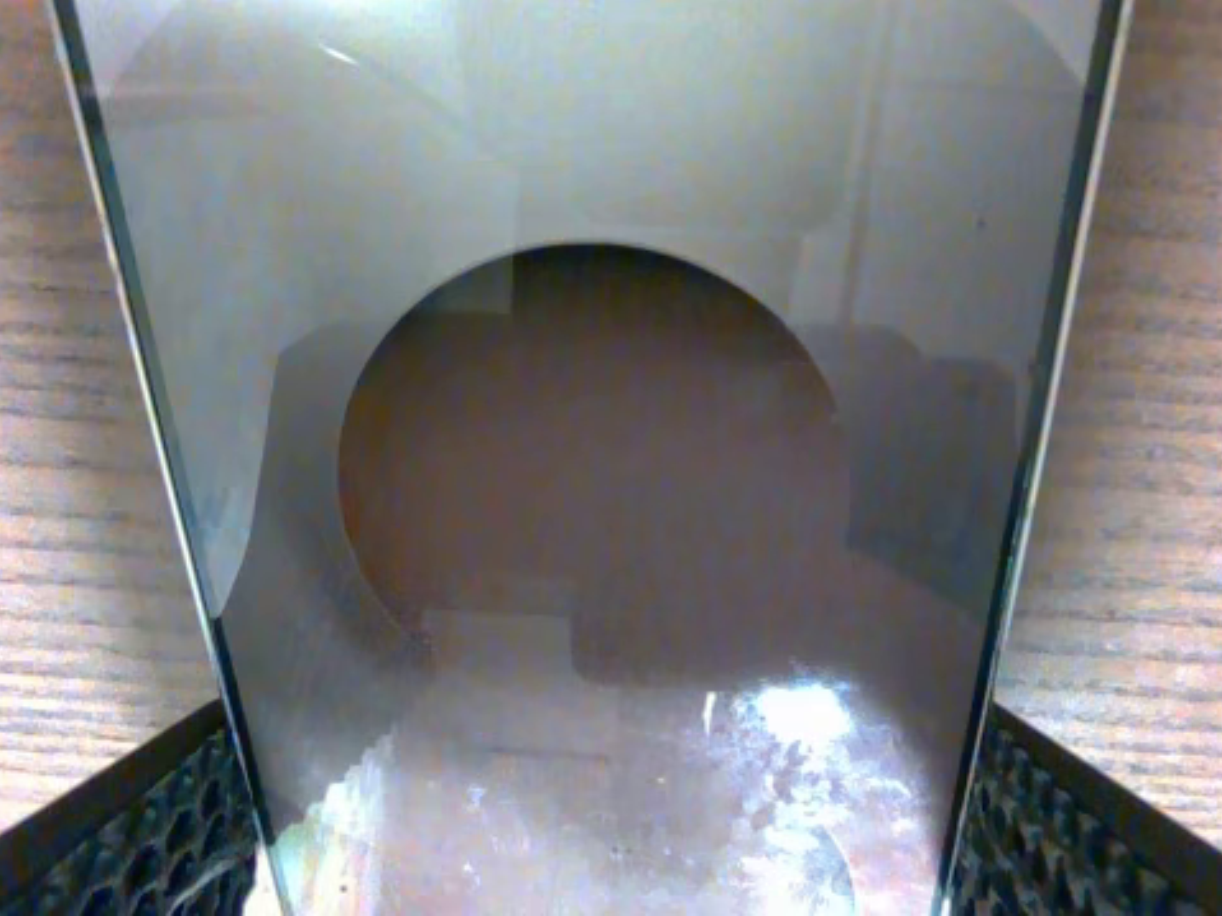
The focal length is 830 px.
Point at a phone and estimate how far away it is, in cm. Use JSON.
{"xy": [595, 269], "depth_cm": 6.8}
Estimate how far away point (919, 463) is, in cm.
7.5
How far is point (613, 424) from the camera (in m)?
0.07
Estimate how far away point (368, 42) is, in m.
0.06
